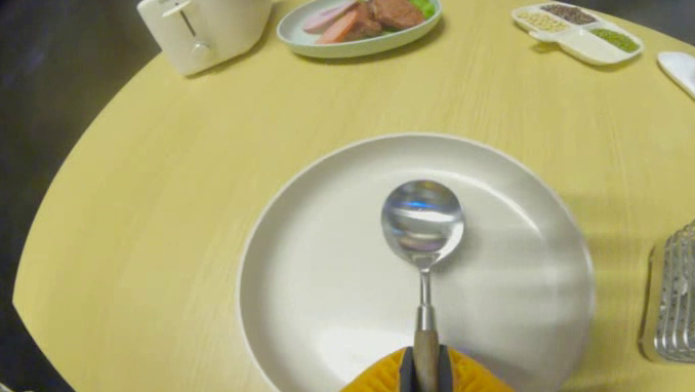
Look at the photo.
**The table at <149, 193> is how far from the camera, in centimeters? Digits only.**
31.2

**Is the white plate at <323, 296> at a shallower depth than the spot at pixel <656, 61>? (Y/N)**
Y

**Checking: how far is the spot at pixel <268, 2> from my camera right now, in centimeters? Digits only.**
47.1

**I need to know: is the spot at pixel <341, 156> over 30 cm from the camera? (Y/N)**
N

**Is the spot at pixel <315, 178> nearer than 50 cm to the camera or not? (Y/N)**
Y

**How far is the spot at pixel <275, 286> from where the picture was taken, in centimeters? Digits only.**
20.8

